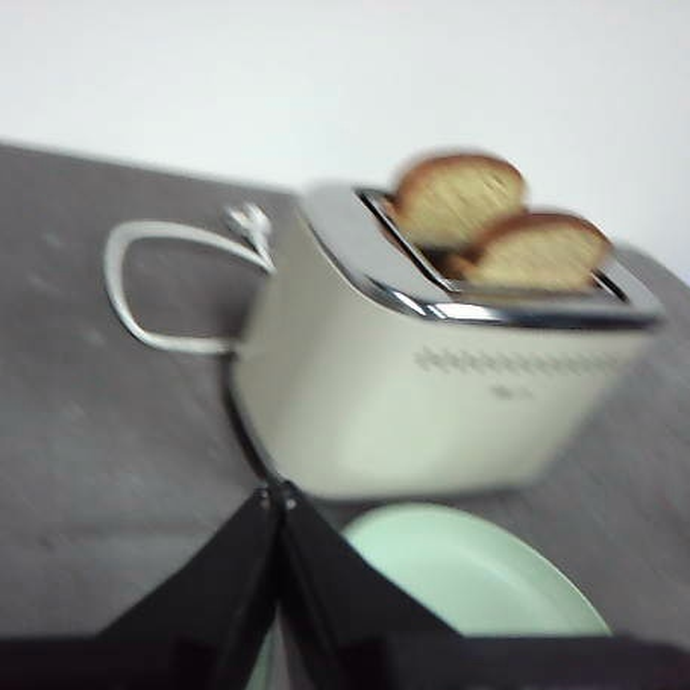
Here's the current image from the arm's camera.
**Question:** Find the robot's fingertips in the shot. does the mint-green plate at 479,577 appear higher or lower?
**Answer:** The mint-green plate at 479,577 is lower in the shot.

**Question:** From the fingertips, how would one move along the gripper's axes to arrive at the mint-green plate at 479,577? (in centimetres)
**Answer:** I'd say 13.7 cm to the right, 22.4 cm down and 27.0 cm forward.

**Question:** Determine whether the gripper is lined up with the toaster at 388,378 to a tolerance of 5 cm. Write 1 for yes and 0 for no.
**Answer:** 0

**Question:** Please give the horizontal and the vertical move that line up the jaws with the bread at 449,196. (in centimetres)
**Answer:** Roughly 11.2 cm to the right and 1.8 cm up.

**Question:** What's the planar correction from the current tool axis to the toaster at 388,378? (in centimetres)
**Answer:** The alignment correction needed for the toaster at 388,378 in the gripper's frame is 6.4 cm to the right and 7.1 cm down.

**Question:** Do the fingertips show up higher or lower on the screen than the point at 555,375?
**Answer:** In the photo, the fingertips appear lower than the point at 555,375.

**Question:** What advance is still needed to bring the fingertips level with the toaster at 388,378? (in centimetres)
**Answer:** 24.7 cm along the approach axis.

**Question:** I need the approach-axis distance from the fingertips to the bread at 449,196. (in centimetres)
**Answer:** Estimated 34.2 cm.

